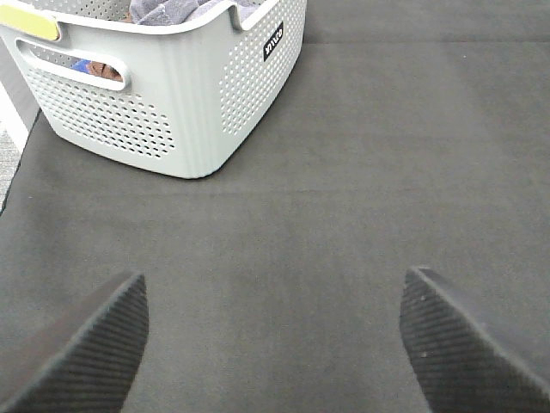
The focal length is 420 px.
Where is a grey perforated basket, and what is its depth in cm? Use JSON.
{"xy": [180, 102], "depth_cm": 39.3}
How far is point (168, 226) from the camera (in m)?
0.444
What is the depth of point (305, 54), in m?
0.667
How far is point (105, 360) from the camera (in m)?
0.093
